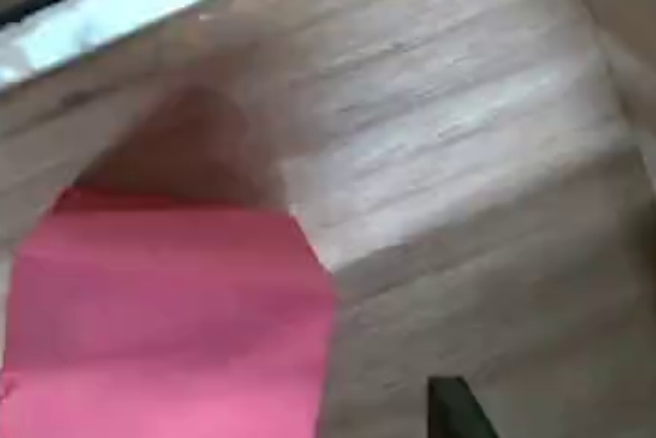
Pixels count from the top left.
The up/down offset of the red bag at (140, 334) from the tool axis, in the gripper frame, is 20 mm up.
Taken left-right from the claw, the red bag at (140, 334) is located 13 mm to the left.
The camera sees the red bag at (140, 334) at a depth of 131 mm.
